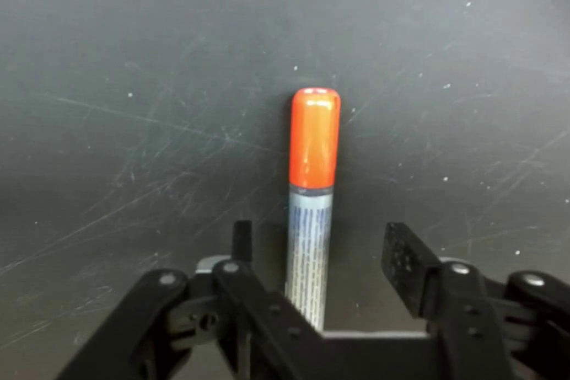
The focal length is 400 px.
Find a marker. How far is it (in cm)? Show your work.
Pixel: (310, 208)
Opposite edges: (288, 208), (332, 210)
Size in pixels = √((332 − 288)² + (210 − 208)²) = 44 px
Physical size ≈ 1.8 cm
Distance from the camera = focal length × physical size ÷ size in pixels = 400 × 1.8 ÷ 44 = 16.4 cm
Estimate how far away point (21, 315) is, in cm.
19.9
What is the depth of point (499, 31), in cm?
15.3
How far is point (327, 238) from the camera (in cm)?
17.2
